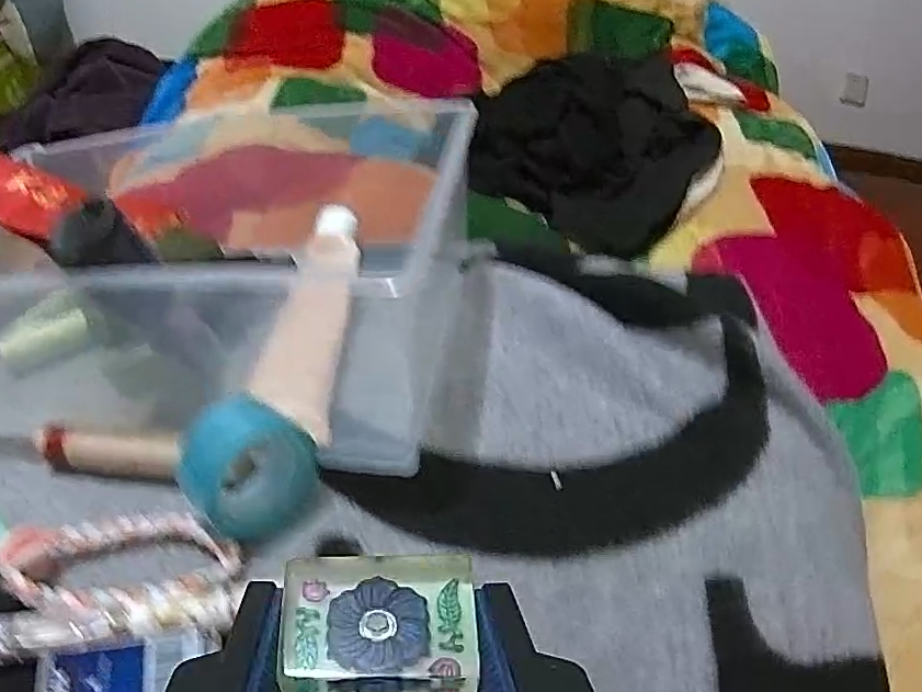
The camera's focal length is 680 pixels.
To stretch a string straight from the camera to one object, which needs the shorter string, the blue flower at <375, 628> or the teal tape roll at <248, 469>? the blue flower
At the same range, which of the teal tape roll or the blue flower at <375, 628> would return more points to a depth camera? the teal tape roll
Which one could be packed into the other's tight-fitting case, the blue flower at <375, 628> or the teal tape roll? the blue flower
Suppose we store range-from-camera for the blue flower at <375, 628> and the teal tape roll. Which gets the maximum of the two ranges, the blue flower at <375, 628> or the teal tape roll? the teal tape roll
